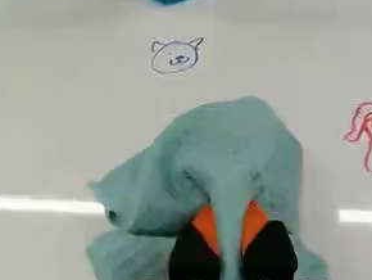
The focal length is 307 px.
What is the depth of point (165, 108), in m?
0.321
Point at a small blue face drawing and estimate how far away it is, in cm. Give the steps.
Position in the image: (177, 55)
Edges: (151, 57), (198, 55)
Apparent span = sqrt((198 - 151)**2 + (57 - 55)**2) = 47 px
Real span ~ 5.7 cm
Depth = focal length * real span / apparent span = 307 * 5.7 / 47 = 37.2 cm
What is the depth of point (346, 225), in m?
0.240
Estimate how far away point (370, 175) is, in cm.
26.7
